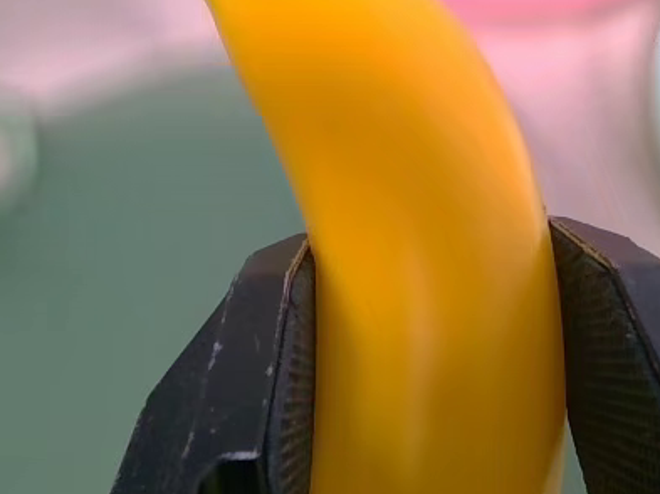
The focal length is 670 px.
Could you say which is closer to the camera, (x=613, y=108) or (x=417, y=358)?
(x=417, y=358)

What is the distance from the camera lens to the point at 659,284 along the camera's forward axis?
0.069 m

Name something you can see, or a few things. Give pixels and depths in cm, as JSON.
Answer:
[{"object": "yellow banana", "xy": [395, 249], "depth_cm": 8.2}]

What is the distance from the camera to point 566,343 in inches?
3.31

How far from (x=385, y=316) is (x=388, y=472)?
0.018 meters

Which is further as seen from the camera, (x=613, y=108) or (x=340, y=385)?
(x=613, y=108)

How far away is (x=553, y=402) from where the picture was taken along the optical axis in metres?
0.083

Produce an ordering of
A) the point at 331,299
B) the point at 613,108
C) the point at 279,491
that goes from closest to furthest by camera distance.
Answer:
the point at 279,491 < the point at 331,299 < the point at 613,108

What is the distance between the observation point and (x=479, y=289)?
0.080 m

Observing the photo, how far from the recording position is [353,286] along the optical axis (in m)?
0.083

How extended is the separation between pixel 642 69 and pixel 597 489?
6.18 inches

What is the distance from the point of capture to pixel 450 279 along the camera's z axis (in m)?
0.080

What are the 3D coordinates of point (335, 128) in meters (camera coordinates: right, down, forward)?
(0.001, -0.015, 0.085)

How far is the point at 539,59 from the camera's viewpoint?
0.646 ft

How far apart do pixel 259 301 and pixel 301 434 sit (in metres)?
0.015

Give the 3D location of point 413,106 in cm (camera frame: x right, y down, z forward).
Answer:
(1.1, -1.8, 8.3)

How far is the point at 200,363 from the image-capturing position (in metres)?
0.067
